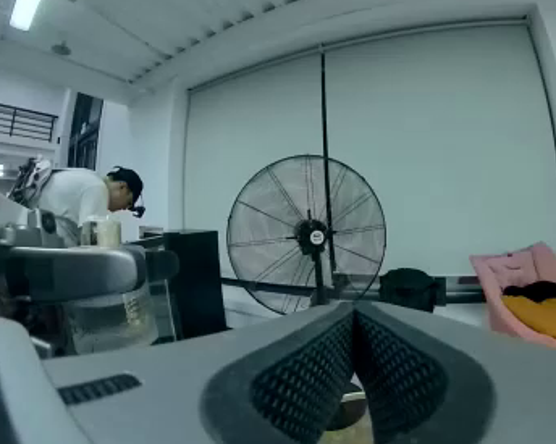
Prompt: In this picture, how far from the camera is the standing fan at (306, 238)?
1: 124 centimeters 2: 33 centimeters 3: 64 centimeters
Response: 1

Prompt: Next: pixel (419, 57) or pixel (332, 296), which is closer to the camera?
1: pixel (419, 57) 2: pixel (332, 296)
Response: 2

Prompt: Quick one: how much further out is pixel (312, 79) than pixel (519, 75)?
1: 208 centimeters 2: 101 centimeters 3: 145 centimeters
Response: 2

